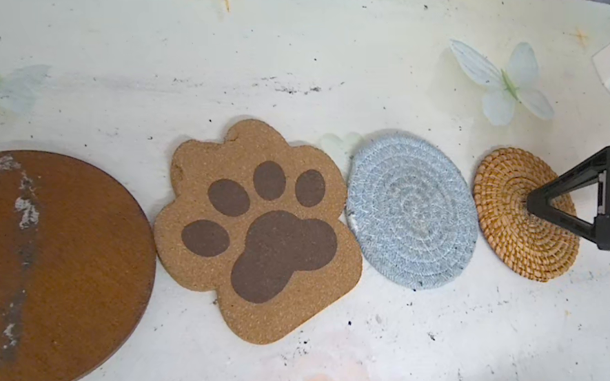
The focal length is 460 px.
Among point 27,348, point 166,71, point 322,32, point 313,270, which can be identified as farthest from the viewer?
point 322,32

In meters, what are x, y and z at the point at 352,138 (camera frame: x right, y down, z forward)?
(0.036, -0.035, 0.333)

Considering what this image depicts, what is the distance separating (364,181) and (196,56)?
13.2 cm

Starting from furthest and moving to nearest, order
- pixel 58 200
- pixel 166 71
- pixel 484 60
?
1. pixel 484 60
2. pixel 166 71
3. pixel 58 200

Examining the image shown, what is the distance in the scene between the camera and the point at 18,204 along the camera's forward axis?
0.252m

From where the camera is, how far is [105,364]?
0.245 m

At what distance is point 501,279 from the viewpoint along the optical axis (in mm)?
326

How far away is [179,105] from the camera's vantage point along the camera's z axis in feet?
1.003

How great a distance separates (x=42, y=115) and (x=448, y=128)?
0.266 meters

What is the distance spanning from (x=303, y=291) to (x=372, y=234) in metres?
0.060

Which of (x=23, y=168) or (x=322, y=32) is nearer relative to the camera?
(x=23, y=168)

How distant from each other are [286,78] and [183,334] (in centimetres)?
17.0

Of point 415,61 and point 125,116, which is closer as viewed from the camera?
point 125,116

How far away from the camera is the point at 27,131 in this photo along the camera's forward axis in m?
0.276

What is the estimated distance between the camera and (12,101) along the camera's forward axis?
0.280 metres

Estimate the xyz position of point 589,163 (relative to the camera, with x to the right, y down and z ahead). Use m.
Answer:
(0.201, -0.018, 0.297)

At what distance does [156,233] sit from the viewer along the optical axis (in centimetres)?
26.9

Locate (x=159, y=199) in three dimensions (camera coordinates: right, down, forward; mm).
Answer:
(-78, 5, 281)

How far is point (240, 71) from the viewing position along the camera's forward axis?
0.327 meters

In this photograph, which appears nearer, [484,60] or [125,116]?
[125,116]

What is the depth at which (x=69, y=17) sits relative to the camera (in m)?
0.307

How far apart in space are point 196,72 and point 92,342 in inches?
6.30
